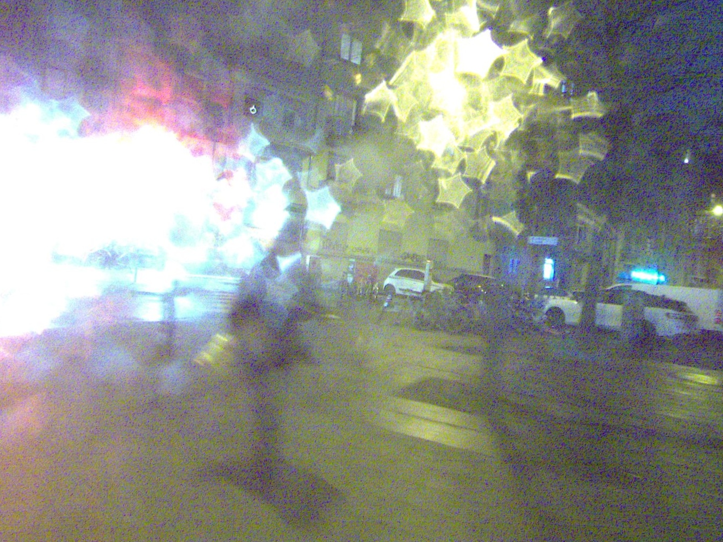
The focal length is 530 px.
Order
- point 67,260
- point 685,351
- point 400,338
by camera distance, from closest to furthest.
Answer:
point 400,338
point 685,351
point 67,260

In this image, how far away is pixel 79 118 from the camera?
20.8 metres

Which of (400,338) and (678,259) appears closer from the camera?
(400,338)

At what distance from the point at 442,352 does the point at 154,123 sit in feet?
59.6

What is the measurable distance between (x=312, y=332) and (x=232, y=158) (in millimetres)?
23646

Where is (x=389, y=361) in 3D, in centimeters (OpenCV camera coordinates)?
(42, 128, 775)

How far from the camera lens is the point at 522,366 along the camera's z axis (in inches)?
330

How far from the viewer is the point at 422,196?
31.9m

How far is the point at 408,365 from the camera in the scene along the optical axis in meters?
7.65

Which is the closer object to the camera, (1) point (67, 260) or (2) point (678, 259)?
(1) point (67, 260)

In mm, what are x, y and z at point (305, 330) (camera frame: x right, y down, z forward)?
(-380, 390, 3601)

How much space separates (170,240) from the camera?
23.1m

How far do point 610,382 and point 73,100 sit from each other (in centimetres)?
2115

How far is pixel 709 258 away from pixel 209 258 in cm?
5899

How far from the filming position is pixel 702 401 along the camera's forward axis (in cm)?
695

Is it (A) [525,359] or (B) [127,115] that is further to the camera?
(B) [127,115]

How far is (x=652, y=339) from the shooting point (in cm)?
1504

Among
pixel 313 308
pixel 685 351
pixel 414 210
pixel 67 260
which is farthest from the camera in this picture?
pixel 414 210

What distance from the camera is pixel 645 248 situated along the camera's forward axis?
1954 inches

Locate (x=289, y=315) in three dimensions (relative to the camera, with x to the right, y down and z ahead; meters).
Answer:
(-0.48, 0.29, 3.52)

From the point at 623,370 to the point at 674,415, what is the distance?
321 centimetres

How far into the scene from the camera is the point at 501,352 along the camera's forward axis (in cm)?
554

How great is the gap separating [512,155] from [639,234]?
49838mm
